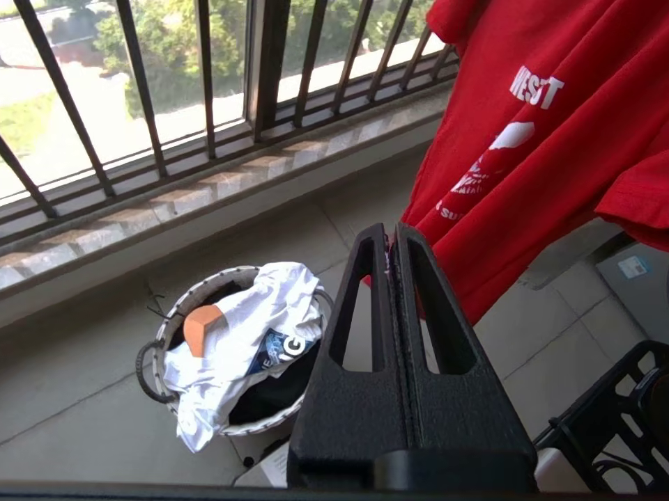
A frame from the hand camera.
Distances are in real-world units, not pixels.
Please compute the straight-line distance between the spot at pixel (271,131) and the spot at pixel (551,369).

1.19 m

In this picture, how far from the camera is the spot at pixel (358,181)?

1.60 m

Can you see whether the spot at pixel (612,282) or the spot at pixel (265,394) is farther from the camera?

the spot at pixel (612,282)

